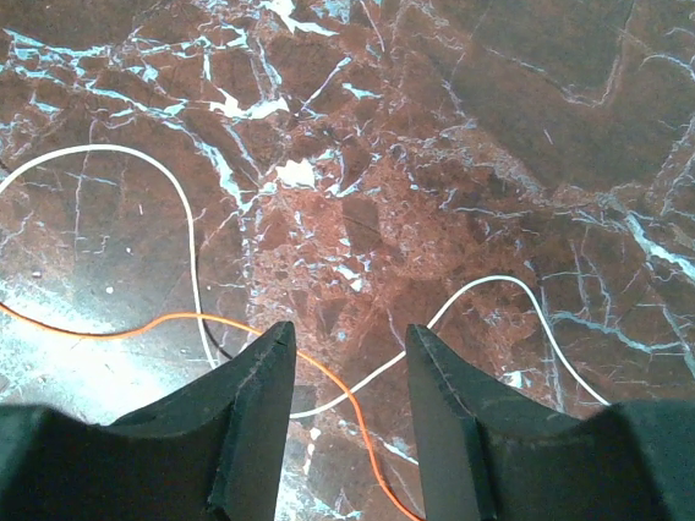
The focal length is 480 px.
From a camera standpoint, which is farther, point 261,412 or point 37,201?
point 37,201

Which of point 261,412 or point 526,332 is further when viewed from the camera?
point 526,332

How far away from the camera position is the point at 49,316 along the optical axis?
0.27 meters

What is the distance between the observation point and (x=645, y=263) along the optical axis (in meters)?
0.28

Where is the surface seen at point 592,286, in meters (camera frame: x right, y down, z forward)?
(0.143, 0.015, 0.275)

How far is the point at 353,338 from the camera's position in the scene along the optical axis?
10.69 inches

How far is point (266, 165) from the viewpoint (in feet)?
0.88

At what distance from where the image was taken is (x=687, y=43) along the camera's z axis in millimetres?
273

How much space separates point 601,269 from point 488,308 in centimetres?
7.0

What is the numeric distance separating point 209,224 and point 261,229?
2.8cm

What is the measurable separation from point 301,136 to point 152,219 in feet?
0.31

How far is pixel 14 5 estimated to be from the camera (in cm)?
26.0

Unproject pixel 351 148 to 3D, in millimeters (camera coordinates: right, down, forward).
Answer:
(2, -62, 268)

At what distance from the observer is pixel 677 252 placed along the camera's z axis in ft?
0.91

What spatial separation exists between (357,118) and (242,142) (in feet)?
0.21

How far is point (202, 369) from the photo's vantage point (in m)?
0.27

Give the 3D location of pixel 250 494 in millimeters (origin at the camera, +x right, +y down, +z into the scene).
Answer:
(-18, 43, 86)

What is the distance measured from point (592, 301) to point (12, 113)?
34.1 centimetres

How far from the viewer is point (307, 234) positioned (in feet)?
0.88

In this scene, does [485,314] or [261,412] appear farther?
[485,314]

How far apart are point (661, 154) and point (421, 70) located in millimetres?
147
